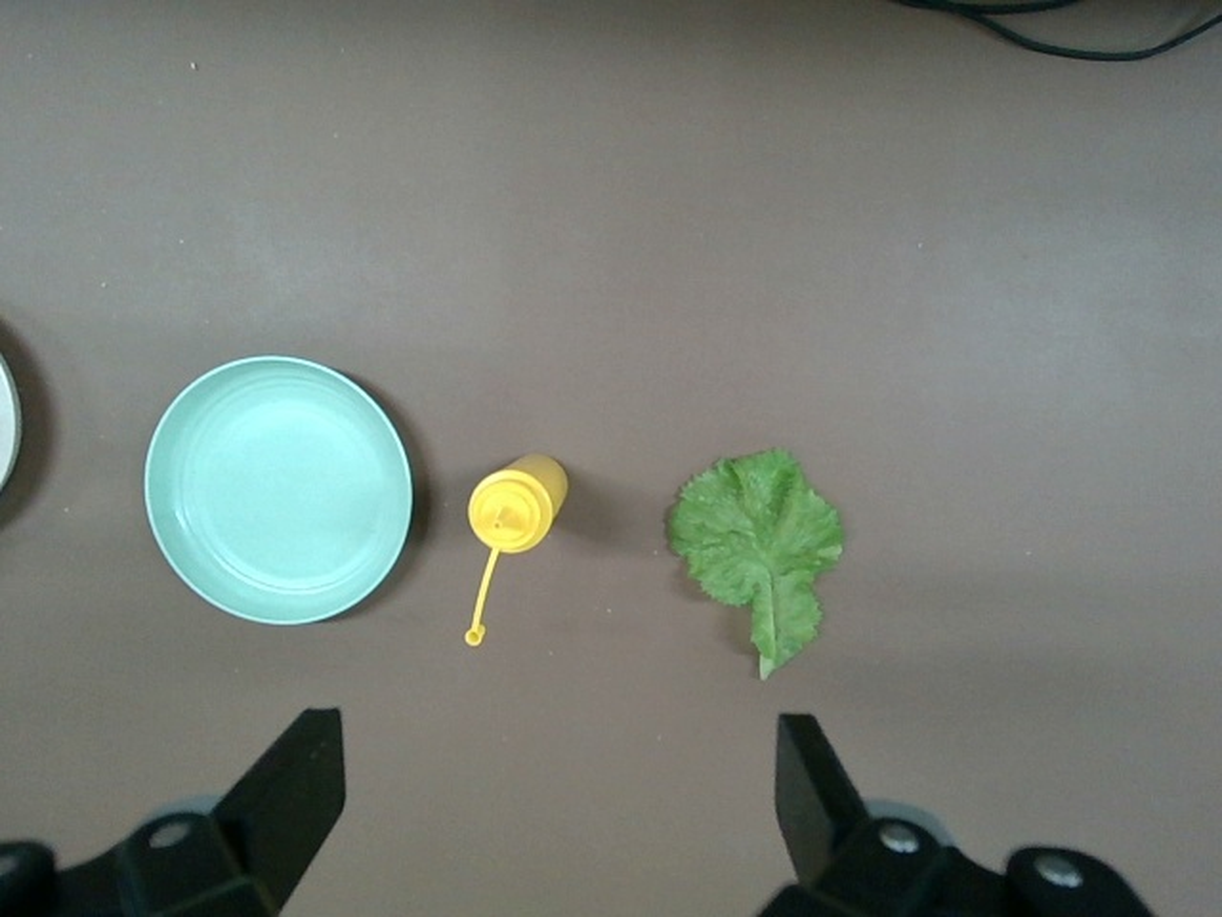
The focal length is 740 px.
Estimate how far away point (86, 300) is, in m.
0.55
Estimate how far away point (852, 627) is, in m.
0.56
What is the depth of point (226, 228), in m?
0.55
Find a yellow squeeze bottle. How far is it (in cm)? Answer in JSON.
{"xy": [516, 505], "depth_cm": 40.6}
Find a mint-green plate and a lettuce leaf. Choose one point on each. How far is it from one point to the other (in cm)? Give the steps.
Mint-green plate: pixel (277, 476), depth ≈ 55.8 cm
Lettuce leaf: pixel (753, 530), depth ≈ 55.0 cm
Gap in the image plane ≈ 36.0 cm
Depth gap = 55.8 - 55.0 = 0.8 cm
Total distance = sqrt(gap in the image plane^2 + depth gap^2) = sqrt(36.0^2 + 0.8^2) = 36.0 cm
